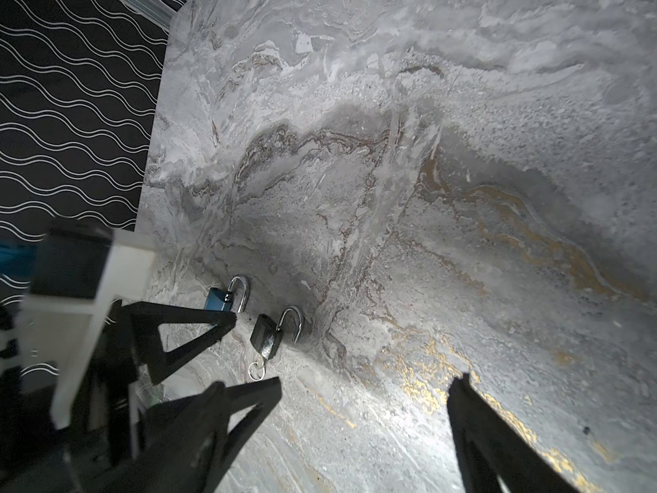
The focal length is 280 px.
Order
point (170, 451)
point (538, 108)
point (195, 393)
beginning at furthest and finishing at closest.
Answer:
point (195, 393) > point (538, 108) > point (170, 451)

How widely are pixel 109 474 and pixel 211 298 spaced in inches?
8.11

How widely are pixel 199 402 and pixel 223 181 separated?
34.0 cm

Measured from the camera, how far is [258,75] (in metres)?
0.355

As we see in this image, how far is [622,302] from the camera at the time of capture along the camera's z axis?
126 millimetres

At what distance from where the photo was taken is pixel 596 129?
5.39 inches

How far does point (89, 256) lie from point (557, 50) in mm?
269

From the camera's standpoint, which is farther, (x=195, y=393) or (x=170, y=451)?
(x=195, y=393)

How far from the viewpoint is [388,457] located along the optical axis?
19.2 centimetres

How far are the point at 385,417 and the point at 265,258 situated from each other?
18.3cm

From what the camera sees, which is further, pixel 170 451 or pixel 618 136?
pixel 618 136

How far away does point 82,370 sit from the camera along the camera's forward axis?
150mm

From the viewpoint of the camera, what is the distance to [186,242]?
0.430 metres

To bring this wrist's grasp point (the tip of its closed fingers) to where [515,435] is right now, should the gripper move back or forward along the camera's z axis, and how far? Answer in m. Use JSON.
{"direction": "back", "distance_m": 0.028}

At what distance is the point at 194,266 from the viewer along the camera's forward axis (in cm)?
40.6

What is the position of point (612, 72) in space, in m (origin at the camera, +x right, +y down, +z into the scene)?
(0.148, -0.085, 0.135)

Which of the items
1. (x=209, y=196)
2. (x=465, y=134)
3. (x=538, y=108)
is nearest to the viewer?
(x=538, y=108)

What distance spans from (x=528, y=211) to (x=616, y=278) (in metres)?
0.048

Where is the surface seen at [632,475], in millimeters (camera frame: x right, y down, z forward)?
(135, 94, 119)

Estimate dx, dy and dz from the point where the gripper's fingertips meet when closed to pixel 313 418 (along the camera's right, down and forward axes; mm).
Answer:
(-15, 88, 142)

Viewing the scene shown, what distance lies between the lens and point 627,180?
0.128 metres

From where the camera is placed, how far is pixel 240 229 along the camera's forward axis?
0.340 meters

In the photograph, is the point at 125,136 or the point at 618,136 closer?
the point at 618,136

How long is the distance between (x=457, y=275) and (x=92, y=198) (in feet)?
2.369

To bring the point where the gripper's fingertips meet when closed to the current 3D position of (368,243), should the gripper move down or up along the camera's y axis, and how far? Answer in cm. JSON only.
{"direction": "up", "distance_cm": 5.1}

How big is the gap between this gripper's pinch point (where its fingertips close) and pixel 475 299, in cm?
11.4

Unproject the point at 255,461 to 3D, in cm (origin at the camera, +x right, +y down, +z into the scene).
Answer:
(-7.1, 19.7, 27.8)
